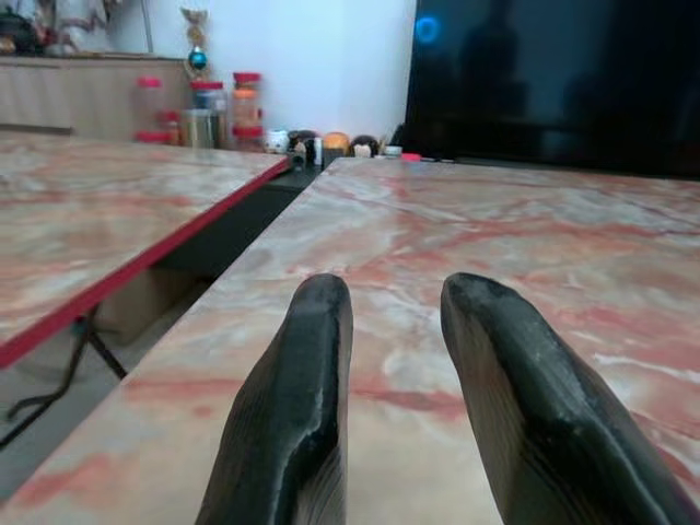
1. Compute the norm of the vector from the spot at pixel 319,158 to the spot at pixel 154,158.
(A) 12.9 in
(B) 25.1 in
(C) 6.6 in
B
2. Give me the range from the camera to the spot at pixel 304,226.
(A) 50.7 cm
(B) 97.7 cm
A
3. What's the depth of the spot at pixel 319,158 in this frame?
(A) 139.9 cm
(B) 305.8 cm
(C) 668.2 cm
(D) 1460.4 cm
A
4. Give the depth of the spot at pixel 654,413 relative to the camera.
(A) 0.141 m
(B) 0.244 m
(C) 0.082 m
B
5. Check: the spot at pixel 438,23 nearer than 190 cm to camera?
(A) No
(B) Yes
B
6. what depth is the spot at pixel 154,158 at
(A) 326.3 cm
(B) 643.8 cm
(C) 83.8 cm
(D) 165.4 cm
C
